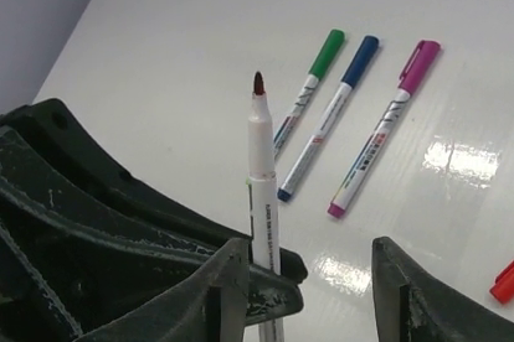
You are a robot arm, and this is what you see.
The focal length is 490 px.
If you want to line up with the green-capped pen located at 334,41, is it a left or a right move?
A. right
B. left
A
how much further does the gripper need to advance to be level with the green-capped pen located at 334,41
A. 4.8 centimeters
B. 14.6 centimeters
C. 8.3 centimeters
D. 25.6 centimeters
D
